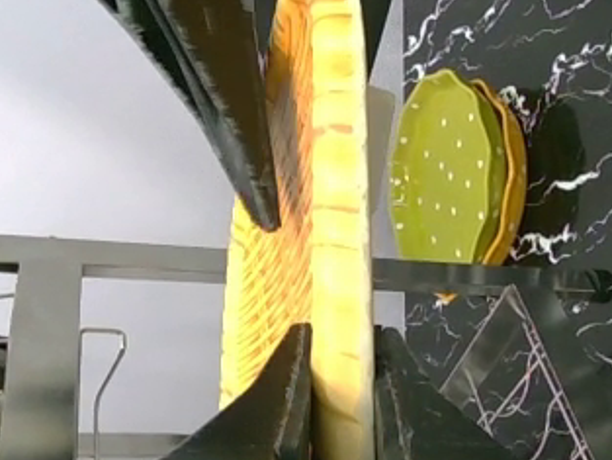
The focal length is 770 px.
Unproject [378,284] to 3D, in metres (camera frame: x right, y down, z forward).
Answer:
(0.044, 0.033, 0.459)

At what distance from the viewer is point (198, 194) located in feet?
2.506

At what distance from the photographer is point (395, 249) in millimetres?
810

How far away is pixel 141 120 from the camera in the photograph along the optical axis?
2.491ft

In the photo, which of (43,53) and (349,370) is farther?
(43,53)

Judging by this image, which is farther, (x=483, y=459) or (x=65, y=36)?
(x=65, y=36)

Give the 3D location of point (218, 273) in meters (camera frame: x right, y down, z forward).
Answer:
(-0.048, 0.024, 0.430)

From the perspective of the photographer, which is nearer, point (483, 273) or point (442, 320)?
point (483, 273)

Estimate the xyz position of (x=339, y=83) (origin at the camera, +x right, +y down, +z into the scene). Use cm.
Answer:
(0.6, -2.5, 13.0)

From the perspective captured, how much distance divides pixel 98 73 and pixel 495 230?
0.411 meters

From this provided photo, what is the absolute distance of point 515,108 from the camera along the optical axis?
24.92 inches

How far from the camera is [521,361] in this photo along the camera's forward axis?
59.4 cm

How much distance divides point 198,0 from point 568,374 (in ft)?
1.072

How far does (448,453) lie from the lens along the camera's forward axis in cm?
8.2

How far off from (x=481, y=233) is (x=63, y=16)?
45.3cm

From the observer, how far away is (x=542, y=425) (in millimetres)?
558

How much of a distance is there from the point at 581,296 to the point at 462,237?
0.143 metres

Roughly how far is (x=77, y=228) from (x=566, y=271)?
439mm

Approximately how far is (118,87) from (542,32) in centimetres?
40.2

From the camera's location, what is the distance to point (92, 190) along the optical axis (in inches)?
28.83

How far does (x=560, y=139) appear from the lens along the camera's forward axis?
0.569 meters

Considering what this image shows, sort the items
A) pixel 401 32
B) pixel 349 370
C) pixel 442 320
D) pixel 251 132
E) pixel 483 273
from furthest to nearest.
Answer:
pixel 401 32, pixel 442 320, pixel 483 273, pixel 251 132, pixel 349 370

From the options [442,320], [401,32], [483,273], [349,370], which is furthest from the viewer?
[401,32]
